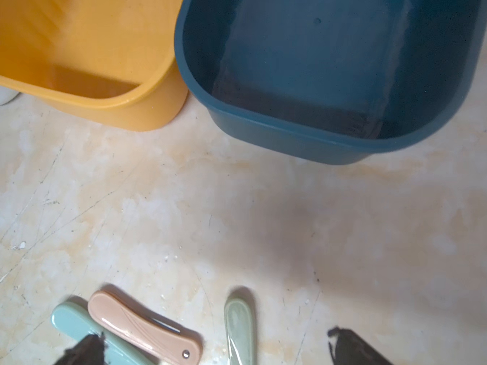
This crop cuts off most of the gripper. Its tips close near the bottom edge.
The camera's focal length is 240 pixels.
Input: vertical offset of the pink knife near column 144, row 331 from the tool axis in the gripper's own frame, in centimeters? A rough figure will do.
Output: Go 8 centimeters down.
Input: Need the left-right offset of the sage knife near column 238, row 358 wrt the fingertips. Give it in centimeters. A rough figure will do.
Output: Something like 2 centimeters to the right.
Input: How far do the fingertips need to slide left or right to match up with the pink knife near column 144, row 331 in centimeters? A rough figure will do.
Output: Probably 6 centimeters to the left.
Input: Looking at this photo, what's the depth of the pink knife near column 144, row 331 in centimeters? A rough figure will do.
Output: Roughly 19 centimeters.
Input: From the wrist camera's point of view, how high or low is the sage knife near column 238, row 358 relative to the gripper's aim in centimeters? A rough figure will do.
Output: Shift 9 centimeters down to line up.
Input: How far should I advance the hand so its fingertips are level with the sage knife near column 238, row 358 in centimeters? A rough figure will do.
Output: Approx. 6 centimeters.
